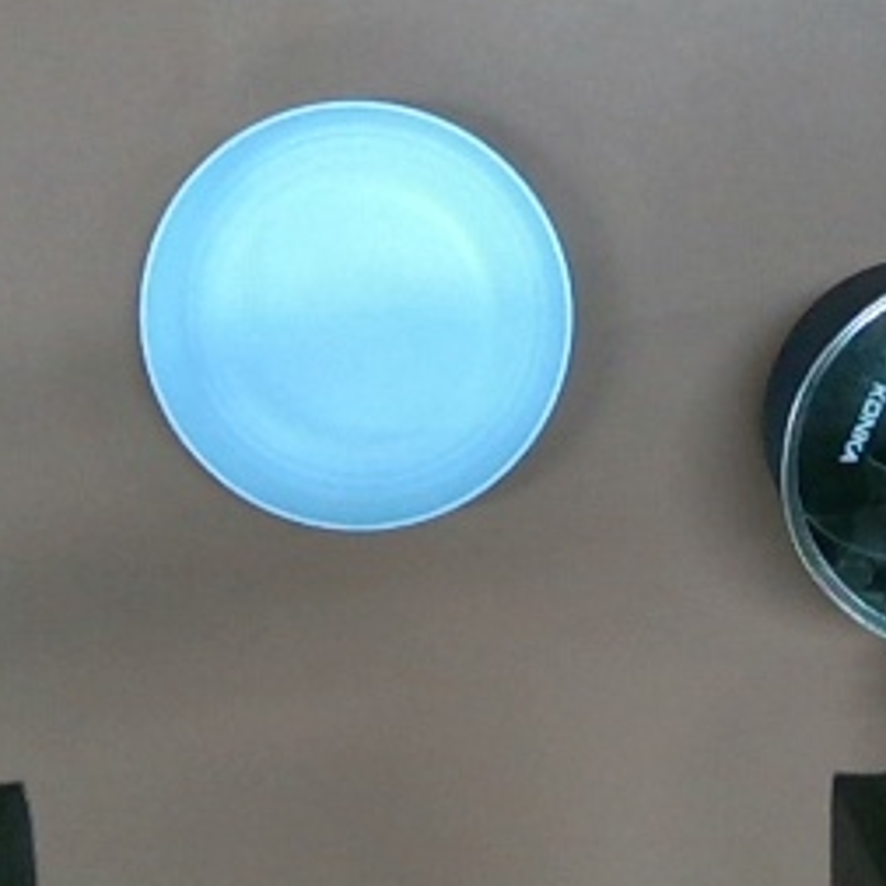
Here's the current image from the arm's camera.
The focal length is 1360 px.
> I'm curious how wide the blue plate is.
about 20.2 cm
